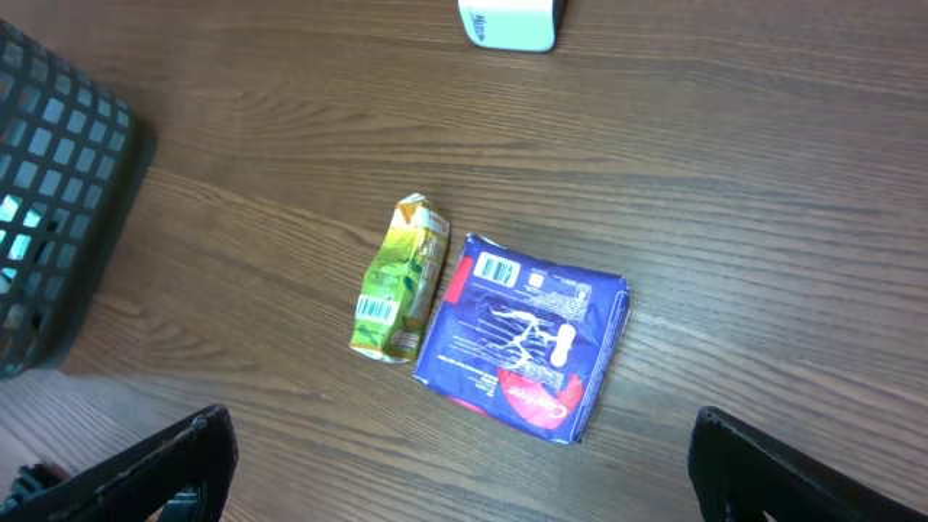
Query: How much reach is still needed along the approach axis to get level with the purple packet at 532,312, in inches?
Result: 8.5 inches
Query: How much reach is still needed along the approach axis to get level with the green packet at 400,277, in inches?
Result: 10.6 inches
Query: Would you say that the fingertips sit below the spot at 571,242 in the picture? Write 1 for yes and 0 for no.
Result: 1
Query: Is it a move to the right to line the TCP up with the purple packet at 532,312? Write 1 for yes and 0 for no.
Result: 1
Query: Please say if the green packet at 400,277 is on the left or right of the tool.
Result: left
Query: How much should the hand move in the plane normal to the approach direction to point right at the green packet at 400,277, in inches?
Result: 1.9 inches left, then 4.0 inches down
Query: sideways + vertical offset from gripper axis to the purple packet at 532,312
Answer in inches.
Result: 2.0 inches right, then 4.0 inches down
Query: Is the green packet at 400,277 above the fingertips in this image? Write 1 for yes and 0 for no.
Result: 1
